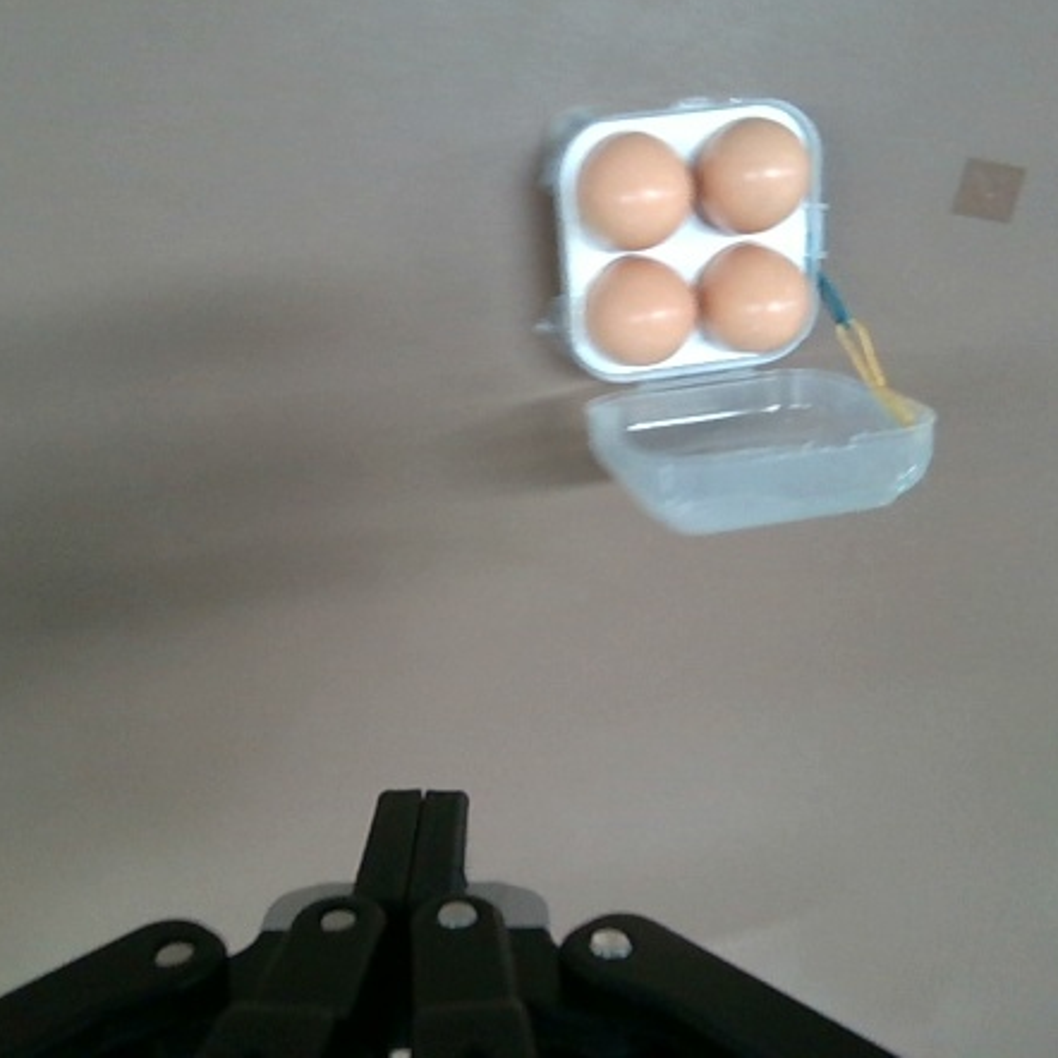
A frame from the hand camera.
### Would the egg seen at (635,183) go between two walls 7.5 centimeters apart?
Yes

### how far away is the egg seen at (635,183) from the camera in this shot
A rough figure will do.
~33 centimeters

